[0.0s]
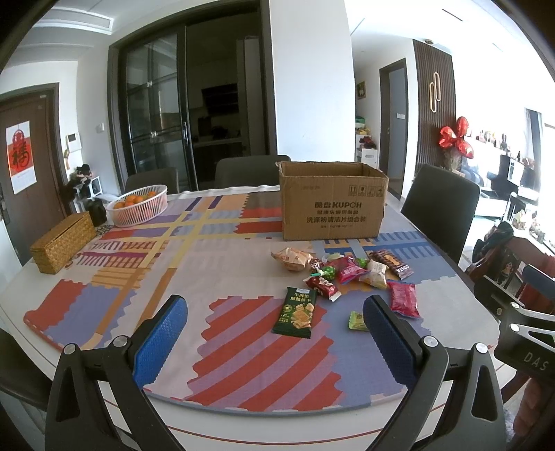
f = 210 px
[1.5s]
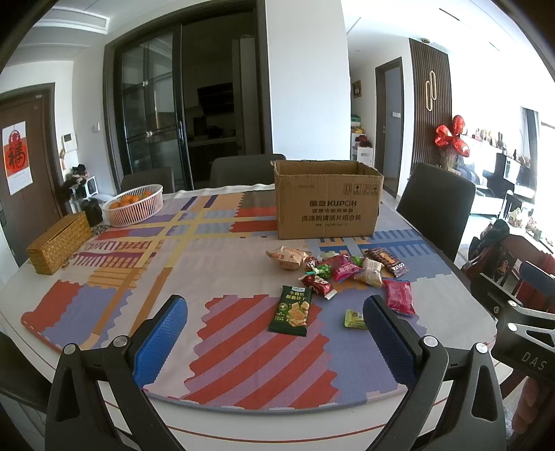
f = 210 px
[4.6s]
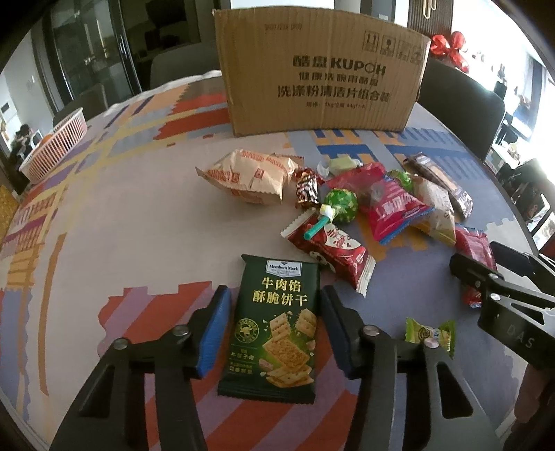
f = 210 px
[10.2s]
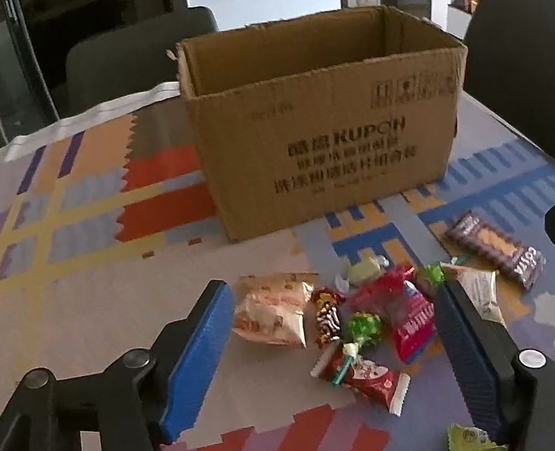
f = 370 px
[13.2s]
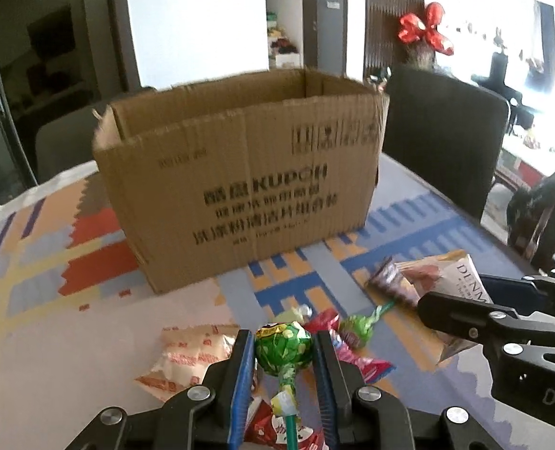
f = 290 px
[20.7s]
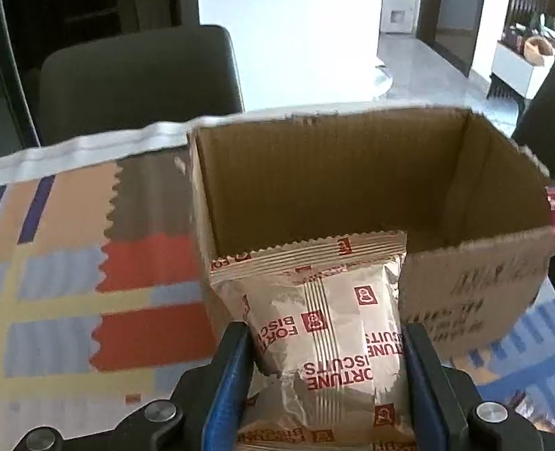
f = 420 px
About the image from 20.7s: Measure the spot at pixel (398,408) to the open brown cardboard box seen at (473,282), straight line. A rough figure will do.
Approx. 15 centimetres.

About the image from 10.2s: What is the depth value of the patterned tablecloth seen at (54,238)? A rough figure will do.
Approx. 39 centimetres.

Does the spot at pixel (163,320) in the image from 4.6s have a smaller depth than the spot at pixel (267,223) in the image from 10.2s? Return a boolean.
True

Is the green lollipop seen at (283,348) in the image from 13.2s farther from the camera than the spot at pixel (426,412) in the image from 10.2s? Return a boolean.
False

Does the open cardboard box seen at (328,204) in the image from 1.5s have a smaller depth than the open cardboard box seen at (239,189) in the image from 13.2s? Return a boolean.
False

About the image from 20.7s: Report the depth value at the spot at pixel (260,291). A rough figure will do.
Approx. 13 centimetres.

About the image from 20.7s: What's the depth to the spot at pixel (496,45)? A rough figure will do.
Approx. 205 centimetres.

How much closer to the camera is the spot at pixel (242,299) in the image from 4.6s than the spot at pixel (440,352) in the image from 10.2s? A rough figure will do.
12 centimetres.

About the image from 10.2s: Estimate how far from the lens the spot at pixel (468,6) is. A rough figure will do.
Approx. 181 centimetres.

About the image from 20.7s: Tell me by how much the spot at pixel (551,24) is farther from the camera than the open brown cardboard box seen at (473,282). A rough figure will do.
Approx. 168 centimetres.

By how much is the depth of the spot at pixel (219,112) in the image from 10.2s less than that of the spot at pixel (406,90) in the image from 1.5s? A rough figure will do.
161 centimetres.

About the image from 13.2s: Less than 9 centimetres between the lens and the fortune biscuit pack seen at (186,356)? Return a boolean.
False

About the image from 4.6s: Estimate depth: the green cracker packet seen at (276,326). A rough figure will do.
Approx. 11 centimetres.

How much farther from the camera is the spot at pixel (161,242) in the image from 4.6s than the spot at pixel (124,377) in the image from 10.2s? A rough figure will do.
7 centimetres.

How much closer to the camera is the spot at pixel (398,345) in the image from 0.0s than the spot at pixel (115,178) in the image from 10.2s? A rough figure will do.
39 centimetres.

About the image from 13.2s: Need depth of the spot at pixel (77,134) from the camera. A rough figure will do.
Approx. 59 centimetres.

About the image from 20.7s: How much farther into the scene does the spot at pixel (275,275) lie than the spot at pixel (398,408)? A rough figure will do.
Approx. 4 centimetres.

